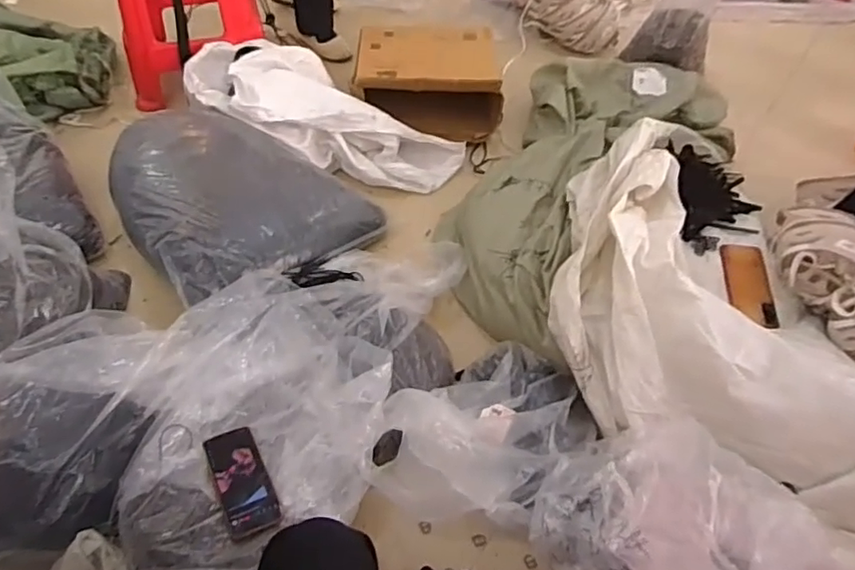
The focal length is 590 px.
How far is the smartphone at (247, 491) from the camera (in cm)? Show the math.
Edge pixels: (225, 432), (260, 533)
Real size across the line of sight: about 14.9 cm
Size in the image = sqrt((260 - 225)^2 + (533 - 432)^2) = 107 px
Distance from the camera = focal length * real size / size in the image = 590 * 14.9 / 107 = 82.2 cm
